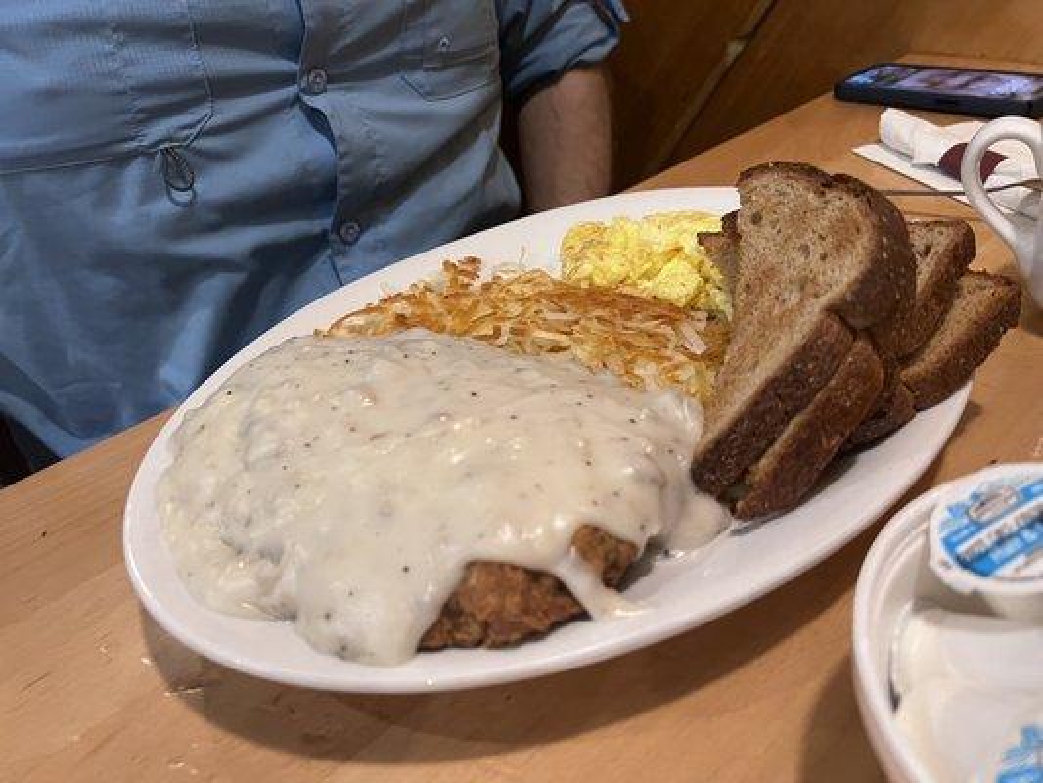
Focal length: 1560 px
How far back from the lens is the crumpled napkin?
81.5 cm
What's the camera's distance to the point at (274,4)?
77.0 cm
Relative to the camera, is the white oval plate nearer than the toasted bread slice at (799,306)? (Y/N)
Y
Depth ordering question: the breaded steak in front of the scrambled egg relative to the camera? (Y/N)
Y
